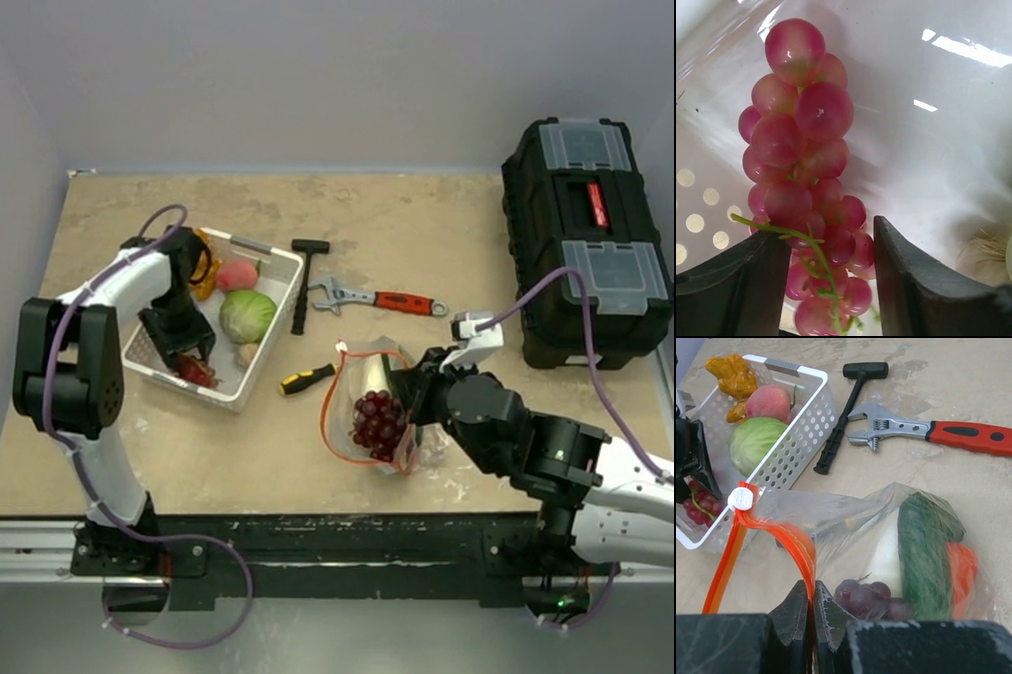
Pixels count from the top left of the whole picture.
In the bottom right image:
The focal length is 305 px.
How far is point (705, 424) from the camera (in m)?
0.523
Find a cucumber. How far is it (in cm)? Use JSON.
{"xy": [923, 547], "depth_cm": 25.3}
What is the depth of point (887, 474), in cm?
40.2
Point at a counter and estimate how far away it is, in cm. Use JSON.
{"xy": [1003, 401], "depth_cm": 37.9}
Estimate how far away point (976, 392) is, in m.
0.400
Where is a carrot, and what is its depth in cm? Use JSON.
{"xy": [961, 569], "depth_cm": 25.5}
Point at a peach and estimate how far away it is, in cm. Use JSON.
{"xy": [766, 401], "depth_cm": 46.3}
